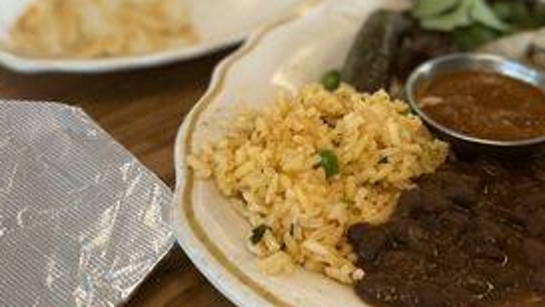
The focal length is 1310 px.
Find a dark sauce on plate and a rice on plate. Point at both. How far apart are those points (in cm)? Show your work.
Dark sauce on plate: at (500, 238), depth ≈ 52.9 cm
Rice on plate: at (318, 172), depth ≈ 54.2 cm
Gap in the image plane ≈ 7.8 cm
Depth gap = 54.2 - 52.9 = 1.3 cm
Total distance = √(gap in the image plane² + depth gap²) = √(7.8² + 1.3²) = 7.9 cm
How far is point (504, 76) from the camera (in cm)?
62.0
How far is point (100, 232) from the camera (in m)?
0.533
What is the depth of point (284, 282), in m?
0.506
